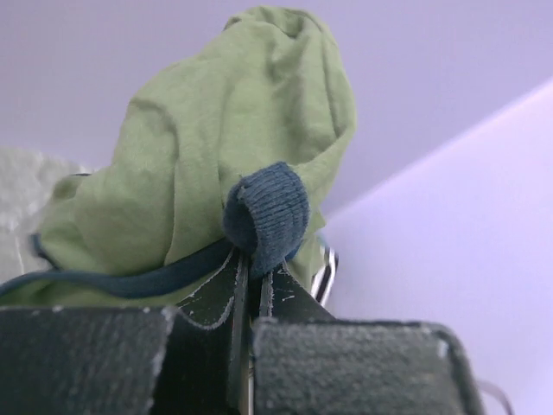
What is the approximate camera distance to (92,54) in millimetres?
485

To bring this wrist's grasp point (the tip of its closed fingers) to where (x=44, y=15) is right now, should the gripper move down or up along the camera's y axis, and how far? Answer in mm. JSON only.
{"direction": "up", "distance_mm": 267}

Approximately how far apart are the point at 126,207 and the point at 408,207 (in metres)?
0.876

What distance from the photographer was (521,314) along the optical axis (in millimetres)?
680

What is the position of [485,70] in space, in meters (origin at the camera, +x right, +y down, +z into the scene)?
(0.409, -0.271, 0.652)

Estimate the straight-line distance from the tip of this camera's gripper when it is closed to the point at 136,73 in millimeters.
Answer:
487

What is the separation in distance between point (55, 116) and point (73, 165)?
132mm

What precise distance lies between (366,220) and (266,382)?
3.326 ft

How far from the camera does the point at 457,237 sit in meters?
0.800

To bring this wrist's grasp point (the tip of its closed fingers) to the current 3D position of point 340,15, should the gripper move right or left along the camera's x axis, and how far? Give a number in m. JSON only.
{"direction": "right", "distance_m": 0.105}

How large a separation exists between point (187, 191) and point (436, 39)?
0.604 metres

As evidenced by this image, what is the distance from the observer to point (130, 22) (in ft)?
1.500

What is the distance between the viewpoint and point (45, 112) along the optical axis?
1.817 feet

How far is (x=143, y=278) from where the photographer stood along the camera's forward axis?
14.9cm

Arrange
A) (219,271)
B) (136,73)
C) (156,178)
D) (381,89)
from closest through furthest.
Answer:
1. (219,271)
2. (156,178)
3. (136,73)
4. (381,89)

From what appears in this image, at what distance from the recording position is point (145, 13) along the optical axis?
1.480 ft

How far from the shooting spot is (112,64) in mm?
504

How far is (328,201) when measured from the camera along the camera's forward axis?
995 mm

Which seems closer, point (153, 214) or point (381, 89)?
point (153, 214)

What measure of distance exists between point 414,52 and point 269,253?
0.612 metres

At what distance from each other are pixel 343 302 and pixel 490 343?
0.384 metres

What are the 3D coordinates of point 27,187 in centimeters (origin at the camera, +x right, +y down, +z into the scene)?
(-44.2, -4.0, 59.5)

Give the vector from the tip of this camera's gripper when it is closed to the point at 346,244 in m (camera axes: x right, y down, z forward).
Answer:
(0.226, 0.088, 0.890)

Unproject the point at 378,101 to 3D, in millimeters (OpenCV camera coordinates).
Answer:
(207, -216, 674)

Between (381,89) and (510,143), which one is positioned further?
(510,143)

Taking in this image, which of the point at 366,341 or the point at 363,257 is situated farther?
the point at 363,257

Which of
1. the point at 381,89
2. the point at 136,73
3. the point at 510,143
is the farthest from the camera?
the point at 510,143
